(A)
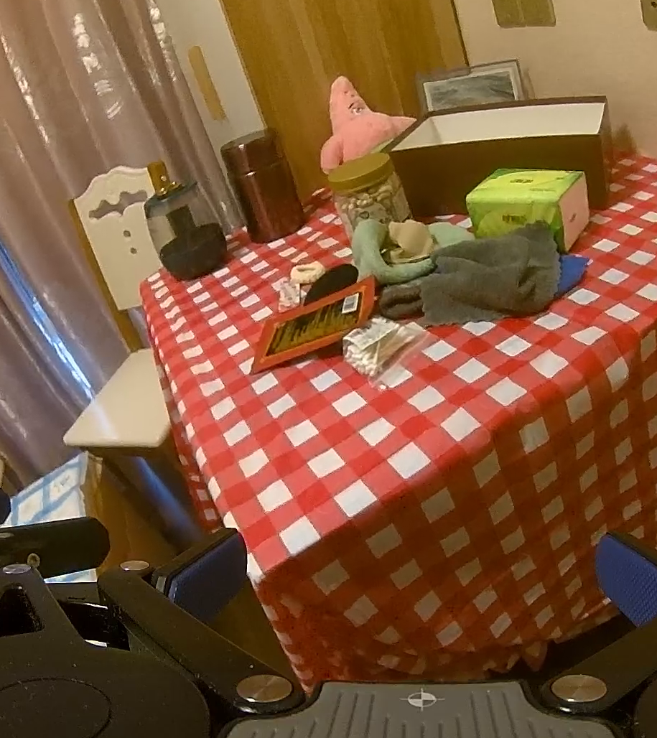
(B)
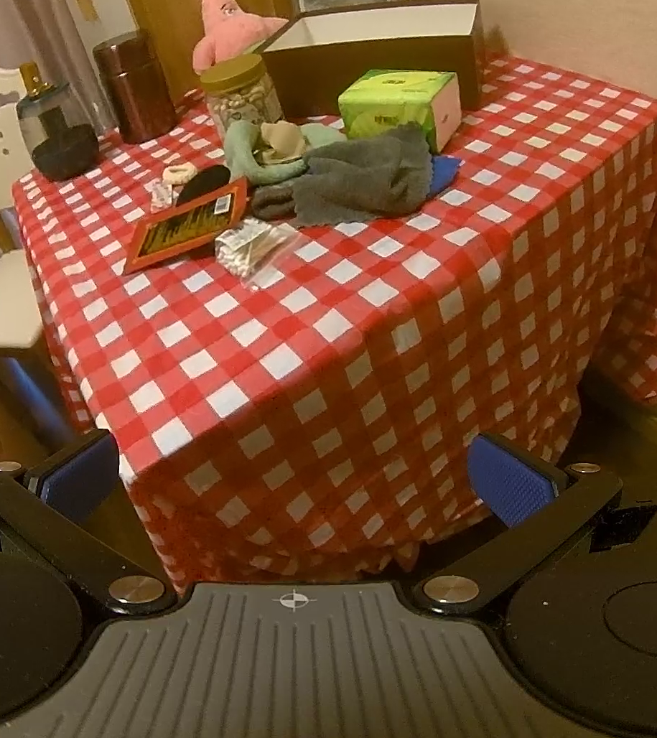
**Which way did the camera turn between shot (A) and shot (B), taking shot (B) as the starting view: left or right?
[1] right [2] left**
2

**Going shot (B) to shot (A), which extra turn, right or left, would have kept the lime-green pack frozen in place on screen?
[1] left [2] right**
2

